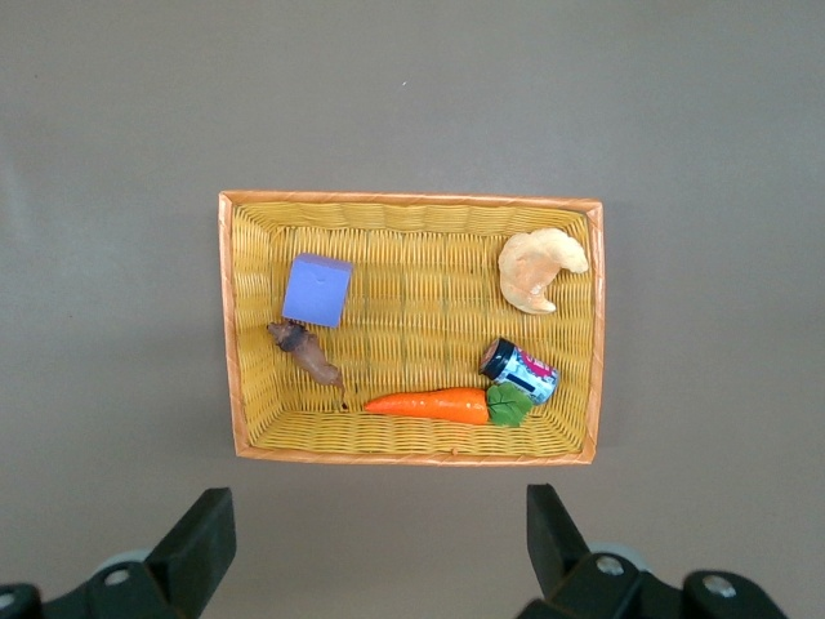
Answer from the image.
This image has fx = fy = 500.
Can you estimate how wide the yellow basket actually is? Just about 39.4 cm.
I'd like the distance from the camera to the yellow basket. I'd estimate 57.8 cm.
